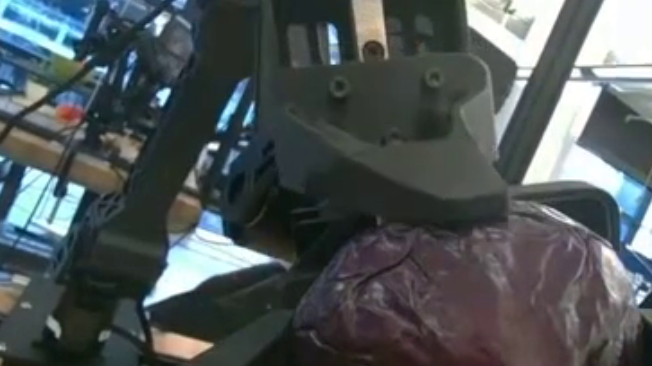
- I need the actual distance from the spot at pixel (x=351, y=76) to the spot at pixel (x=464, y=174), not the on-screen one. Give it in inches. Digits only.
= 2.5
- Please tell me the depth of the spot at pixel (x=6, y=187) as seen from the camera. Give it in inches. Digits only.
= 112.2
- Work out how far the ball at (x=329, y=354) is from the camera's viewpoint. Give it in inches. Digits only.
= 3.6
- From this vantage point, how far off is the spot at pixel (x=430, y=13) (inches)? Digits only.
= 6.9
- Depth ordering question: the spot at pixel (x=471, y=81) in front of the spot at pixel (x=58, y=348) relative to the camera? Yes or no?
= Yes.
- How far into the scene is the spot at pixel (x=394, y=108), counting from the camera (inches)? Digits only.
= 6.2
